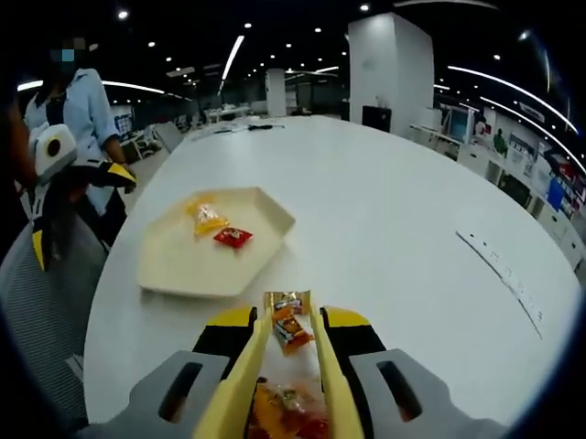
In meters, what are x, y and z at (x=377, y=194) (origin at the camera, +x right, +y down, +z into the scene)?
(0.170, -0.057, 0.343)

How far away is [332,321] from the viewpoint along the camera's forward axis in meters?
0.084

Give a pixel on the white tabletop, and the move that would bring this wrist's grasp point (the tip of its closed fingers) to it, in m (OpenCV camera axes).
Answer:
(412, 211), offset (0.208, -0.077, 0.167)

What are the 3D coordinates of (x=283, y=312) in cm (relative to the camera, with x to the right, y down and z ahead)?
(-0.5, 7.8, 15.8)

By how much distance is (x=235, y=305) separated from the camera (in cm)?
17.4

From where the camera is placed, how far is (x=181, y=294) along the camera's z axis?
0.585 feet

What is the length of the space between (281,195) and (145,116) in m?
6.448

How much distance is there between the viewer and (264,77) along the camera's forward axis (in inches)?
181.97

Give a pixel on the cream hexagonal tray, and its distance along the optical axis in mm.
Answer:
(173, 265), 211 mm

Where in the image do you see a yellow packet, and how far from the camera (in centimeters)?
[207,219], 26.4 centimeters

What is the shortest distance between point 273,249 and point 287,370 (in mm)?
140

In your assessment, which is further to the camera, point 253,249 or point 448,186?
point 448,186

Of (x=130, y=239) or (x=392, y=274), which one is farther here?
(x=130, y=239)

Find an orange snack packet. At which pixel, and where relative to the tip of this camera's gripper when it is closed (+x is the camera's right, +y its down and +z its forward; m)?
[289, 327], offset (-0.011, 0.030, 0.016)

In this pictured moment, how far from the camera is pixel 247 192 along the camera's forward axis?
30.6 cm

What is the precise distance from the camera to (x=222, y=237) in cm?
23.4

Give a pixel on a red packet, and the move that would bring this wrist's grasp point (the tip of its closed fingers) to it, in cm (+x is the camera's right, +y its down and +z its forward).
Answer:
(233, 237), offset (-8.0, -3.9, 10.3)

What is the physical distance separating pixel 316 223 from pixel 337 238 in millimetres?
41

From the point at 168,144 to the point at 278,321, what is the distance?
1023 mm

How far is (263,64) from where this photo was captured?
434.1 centimetres

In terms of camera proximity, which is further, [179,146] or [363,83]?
[363,83]

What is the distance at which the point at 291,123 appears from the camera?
116.7cm
